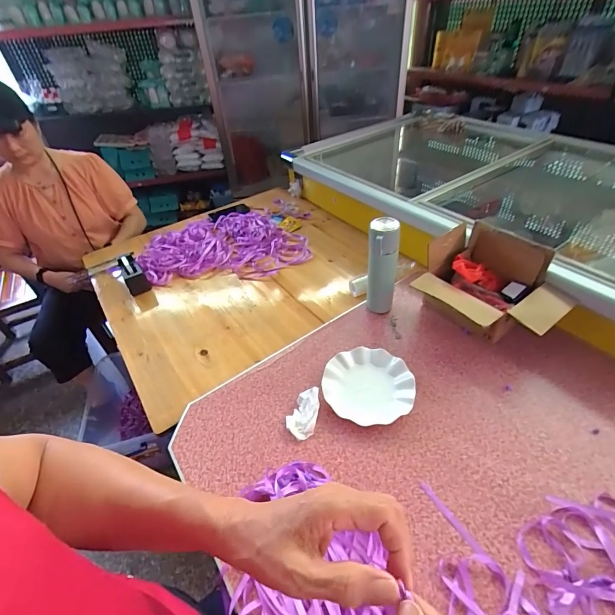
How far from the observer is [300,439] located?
2.149 ft

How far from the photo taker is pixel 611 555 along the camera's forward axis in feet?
1.589

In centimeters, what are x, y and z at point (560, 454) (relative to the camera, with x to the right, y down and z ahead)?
(43.9, 25.6, 59.9)

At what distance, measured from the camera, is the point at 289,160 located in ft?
4.472

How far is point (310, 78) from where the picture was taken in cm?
181.7

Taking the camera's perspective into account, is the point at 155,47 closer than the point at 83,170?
No

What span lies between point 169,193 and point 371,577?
8.504 ft

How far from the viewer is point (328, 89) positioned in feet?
6.237

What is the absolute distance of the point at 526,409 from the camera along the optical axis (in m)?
0.666

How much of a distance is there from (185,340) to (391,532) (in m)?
0.781

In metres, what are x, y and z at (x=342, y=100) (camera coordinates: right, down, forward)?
(0.202, -1.200, 2.004)

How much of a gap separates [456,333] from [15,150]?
58.06 inches

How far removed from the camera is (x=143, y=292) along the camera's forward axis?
1.068 meters

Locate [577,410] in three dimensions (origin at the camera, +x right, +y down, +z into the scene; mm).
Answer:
(510, 194, 652)

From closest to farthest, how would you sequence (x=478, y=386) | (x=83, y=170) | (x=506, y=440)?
(x=506, y=440) < (x=478, y=386) < (x=83, y=170)

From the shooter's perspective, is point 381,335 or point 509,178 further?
point 509,178

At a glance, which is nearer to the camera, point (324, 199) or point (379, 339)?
point (379, 339)

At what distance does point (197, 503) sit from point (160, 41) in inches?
99.01

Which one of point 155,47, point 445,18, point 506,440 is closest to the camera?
point 506,440

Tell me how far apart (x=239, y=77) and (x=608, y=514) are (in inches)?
94.21

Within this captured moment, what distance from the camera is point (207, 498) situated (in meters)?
0.285

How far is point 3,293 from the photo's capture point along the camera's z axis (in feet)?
5.191

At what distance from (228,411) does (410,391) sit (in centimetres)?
37.4
